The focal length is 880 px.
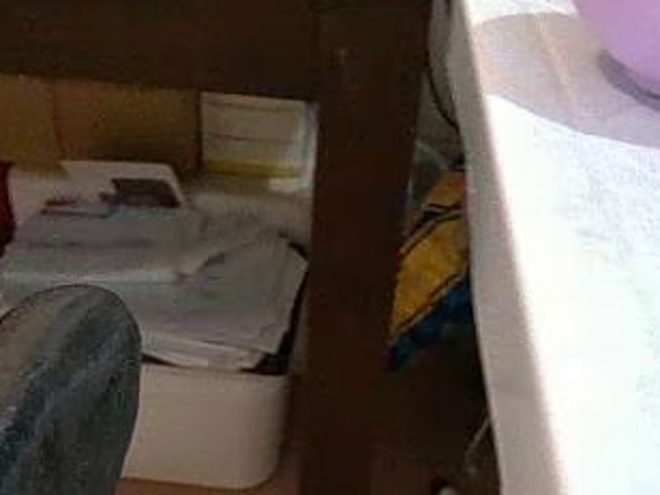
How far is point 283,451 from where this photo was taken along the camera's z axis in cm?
108.5

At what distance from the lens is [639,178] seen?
26.4cm

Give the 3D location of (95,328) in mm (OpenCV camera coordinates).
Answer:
(-24, 8, 90)

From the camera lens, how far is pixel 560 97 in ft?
1.041

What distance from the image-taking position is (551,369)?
0.610 feet

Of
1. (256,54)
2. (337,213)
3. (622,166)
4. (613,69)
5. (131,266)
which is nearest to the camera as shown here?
(622,166)

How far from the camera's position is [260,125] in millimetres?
1059

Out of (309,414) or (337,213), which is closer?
(337,213)

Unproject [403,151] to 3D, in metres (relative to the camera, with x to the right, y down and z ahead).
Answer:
(0.046, -0.059, 0.538)

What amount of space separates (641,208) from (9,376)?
0.687 feet

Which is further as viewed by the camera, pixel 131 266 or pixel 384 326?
pixel 131 266

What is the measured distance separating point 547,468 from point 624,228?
0.309 feet

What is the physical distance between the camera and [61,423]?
75 mm

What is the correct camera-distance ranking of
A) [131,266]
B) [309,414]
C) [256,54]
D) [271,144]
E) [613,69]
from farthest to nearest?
[271,144] → [131,266] → [309,414] → [256,54] → [613,69]

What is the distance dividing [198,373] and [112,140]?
12.52 inches

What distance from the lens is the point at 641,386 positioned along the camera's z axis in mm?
178

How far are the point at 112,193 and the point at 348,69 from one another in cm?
58.2

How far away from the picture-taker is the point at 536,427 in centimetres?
18.0

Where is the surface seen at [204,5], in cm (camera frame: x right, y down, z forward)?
(-6.8, -13.3, 49.0)

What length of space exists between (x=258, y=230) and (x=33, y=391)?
944mm

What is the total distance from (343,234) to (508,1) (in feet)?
0.695

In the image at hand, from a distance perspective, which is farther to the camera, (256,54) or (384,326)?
(384,326)

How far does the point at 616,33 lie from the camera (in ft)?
1.015
